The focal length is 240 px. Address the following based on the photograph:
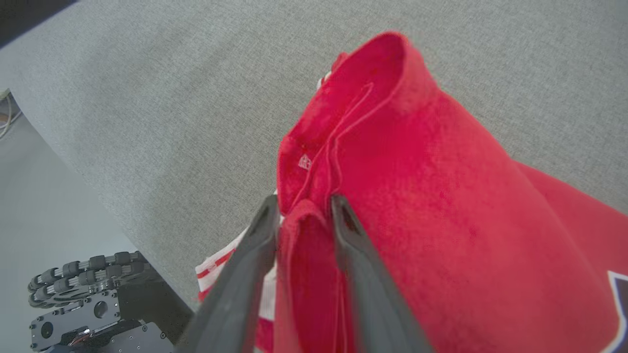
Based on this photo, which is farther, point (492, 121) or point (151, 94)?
point (151, 94)

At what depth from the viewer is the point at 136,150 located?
179 mm

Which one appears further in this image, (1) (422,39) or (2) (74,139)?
(2) (74,139)

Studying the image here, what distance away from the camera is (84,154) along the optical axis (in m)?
0.190

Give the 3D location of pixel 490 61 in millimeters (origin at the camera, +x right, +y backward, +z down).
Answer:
(113, -149, -73)

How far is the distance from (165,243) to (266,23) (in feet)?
0.575

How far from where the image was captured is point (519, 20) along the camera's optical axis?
0.156 meters

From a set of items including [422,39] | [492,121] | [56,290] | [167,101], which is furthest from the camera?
[56,290]

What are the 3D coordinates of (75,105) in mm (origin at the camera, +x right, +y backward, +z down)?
(-213, -206, -63)

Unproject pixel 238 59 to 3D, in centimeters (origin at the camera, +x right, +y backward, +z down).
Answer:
(-5.5, -17.7, -8.7)

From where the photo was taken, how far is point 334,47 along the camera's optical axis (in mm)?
165

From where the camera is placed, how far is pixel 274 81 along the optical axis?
167 mm

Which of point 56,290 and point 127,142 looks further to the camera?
point 56,290

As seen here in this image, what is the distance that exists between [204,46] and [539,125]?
234 millimetres

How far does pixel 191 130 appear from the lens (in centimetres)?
17.2

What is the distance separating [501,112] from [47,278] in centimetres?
55.1

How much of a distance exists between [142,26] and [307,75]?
16.9 centimetres

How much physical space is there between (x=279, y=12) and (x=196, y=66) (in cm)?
7.6

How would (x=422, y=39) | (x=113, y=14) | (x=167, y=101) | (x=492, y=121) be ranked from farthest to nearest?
(x=113, y=14)
(x=167, y=101)
(x=422, y=39)
(x=492, y=121)

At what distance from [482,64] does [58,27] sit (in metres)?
0.405

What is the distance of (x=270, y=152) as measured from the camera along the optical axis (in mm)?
156

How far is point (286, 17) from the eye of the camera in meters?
0.179

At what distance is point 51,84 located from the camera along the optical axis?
0.222 metres
